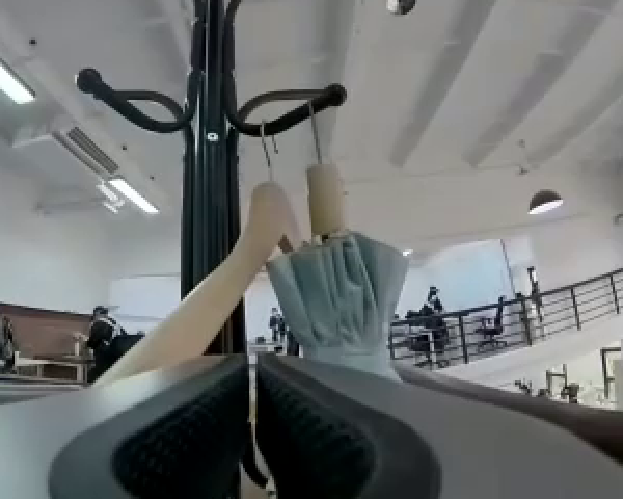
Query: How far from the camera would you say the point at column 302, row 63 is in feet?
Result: Estimated at 9.4 feet.
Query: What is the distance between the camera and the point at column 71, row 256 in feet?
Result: Roughly 12.7 feet.
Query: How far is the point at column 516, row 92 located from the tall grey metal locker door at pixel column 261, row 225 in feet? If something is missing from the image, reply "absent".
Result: absent
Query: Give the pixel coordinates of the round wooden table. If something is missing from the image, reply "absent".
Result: absent
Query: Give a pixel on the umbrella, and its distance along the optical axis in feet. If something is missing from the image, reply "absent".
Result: column 337, row 287, 0.6 feet
